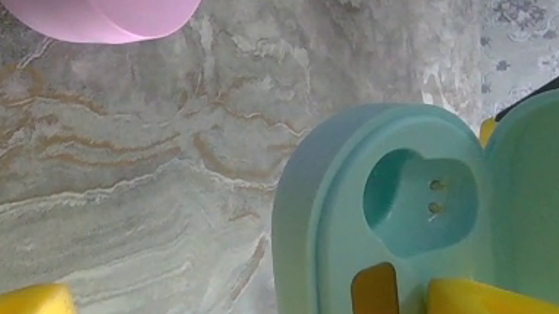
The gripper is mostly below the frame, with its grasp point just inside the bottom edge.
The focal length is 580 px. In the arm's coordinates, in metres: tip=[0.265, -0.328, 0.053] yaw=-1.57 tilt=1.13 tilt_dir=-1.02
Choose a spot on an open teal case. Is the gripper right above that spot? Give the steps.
Open teal case: at (391, 228)
Where the gripper would land: (244, 312)
Gap right in the image ≈ 0.013 m
Gap up in the image ≈ 0.013 m
Image right, in the arm's axes = (cos(yaw), sin(yaw)) = (cos(-1.57), sin(-1.57)) = (0.001, -1.000)
Image up, in the arm's axes = (-sin(yaw), cos(yaw)) = (1.000, 0.001)
Move = gap right × image right + gap up × image up = 0.013 × (0.001, -1.000) + 0.013 × (1.000, 0.001) = (0.013, -0.013) m
New position = tip + move = (0.265, -0.328) + (0.013, -0.013) = (0.278, -0.341) m
Distance to move = √(0.013² + (-0.013)²) = 0.018 m
Lined up (within 0.02 m)? 0.018 < 0.02, so yes
